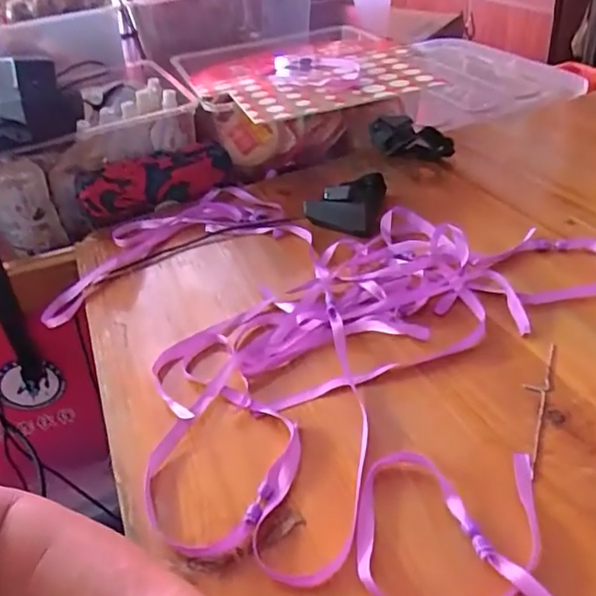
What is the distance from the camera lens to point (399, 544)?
12.53 inches

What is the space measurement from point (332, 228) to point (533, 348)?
0.795 ft

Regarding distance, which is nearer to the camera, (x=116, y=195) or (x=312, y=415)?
(x=312, y=415)

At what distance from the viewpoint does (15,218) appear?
0.69m

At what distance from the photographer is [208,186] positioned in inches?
27.51

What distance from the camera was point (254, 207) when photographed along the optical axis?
0.66m

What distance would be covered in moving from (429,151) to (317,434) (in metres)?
0.45

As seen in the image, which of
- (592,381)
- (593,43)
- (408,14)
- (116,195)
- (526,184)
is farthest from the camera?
(593,43)

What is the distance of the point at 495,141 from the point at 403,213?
253mm

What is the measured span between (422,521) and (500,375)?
0.432 feet

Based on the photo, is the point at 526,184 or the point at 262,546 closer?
the point at 262,546

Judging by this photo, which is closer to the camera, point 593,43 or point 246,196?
point 246,196

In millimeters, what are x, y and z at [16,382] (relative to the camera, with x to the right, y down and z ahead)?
(-375, 112, 762)

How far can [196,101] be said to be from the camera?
0.70 m

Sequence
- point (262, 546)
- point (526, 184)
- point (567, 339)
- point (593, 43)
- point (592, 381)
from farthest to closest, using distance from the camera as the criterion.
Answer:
point (593, 43)
point (526, 184)
point (567, 339)
point (592, 381)
point (262, 546)

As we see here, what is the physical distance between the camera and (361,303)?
48.4 cm

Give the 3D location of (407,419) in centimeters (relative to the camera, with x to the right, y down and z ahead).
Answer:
(7.4, 8.2, 38.9)

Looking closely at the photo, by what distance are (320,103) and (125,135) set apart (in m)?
0.26

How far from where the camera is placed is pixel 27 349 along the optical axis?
73.4 centimetres

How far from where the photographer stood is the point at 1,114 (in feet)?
2.07

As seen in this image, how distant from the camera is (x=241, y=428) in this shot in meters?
0.41

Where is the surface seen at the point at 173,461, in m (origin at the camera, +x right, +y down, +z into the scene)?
(-0.086, 0.113, 0.395)

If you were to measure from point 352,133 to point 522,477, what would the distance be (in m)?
0.60
